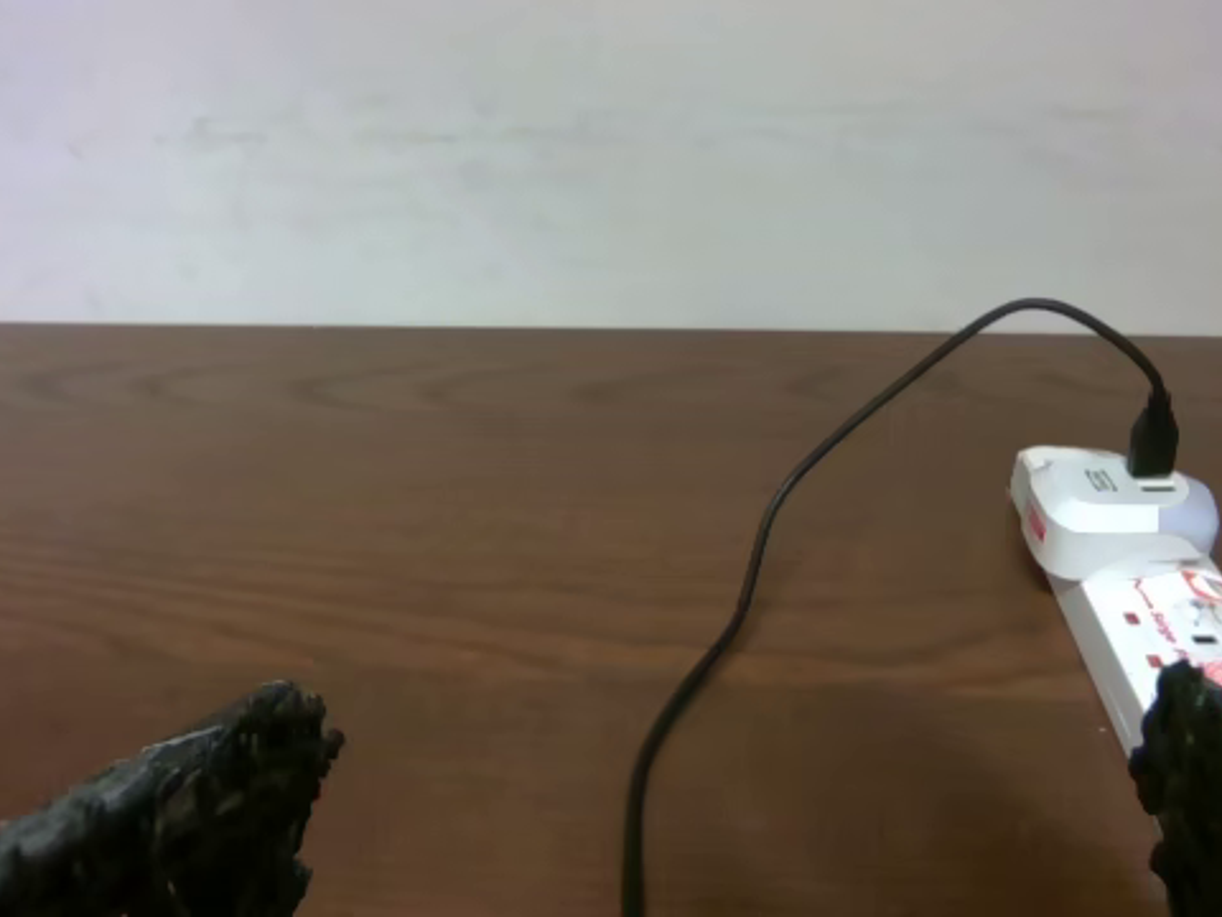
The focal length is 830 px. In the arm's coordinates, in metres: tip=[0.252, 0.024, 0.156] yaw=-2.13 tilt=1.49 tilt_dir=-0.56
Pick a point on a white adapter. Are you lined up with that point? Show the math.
White adapter: pixel (1093, 497)
Going straight down, the gripper lands: below the image
Error right in the image: about 0.145 m
Error up in the image: about 0.213 m
Image right, in the arm's axes = (cos(yaw), sin(yaw)) = (cos(-2.13), sin(-2.13)) = (-0.531, -0.848)
Image up, in the arm's axes = (-sin(yaw), cos(yaw)) = (0.848, -0.531)
Move = error right * image right + error up * image up = 0.145 * (-0.531, -0.848) + 0.213 * (0.848, -0.531) = (0.104, -0.236) m
Target = tip + move = (0.252, 0.024) + (0.104, -0.236) = (0.356, -0.212) m
Distance to move = sqrt(0.104^2 + (-0.236)^2) = 0.258 m
Lined up (within 0.02 m)? 0.258 >= 0.02, so no
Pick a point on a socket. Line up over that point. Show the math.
Socket: pixel (1179, 612)
Going straight down, the gripper lands: below the image
Error right in the image: about 0.169 m
Error up in the image: about 0.177 m
Image right, in the arm's axes = (cos(yaw), sin(yaw)) = (cos(-2.13), sin(-2.13)) = (-0.531, -0.848)
Image up, in the arm's axes = (-sin(yaw), cos(yaw)) = (0.848, -0.531)
Move = error right * image right + error up * image up = 0.169 * (-0.531, -0.848) + 0.177 * (0.848, -0.531) = (0.060, -0.237) m
Target = tip + move = (0.252, 0.024) + (0.060, -0.237) = (0.312, -0.213) m
Distance to move = sqrt(0.060^2 + (-0.237)^2) = 0.244 m
Lined up to begin with (within 0.02 m)? 0.244 >= 0.02, so no
